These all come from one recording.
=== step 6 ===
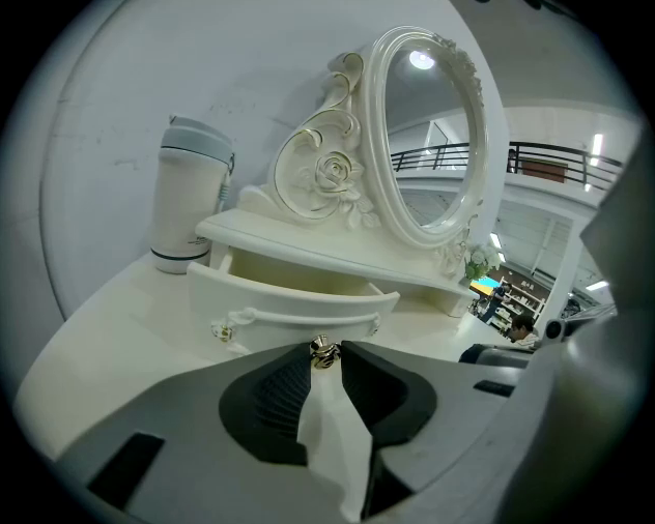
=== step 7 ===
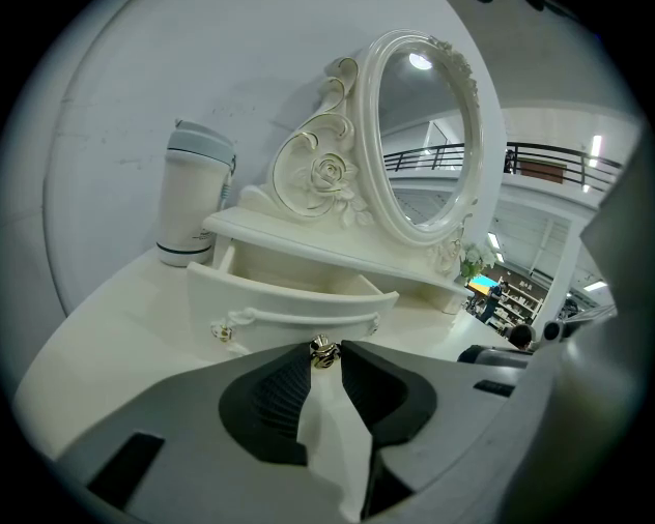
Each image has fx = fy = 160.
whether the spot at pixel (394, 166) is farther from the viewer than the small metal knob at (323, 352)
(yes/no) Yes
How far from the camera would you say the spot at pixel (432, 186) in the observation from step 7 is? 316.6 cm
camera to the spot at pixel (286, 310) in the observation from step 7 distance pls 10.0 cm
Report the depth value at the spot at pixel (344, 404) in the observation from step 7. 10.3 cm
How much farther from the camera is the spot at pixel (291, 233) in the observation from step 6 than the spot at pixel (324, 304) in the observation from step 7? 8.6 cm
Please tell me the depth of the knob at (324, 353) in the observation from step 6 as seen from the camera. 10.4 cm
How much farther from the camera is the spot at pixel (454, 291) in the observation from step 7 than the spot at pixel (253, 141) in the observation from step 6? 14.3 cm
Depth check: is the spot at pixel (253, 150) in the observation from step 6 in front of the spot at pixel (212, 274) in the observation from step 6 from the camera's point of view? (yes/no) No
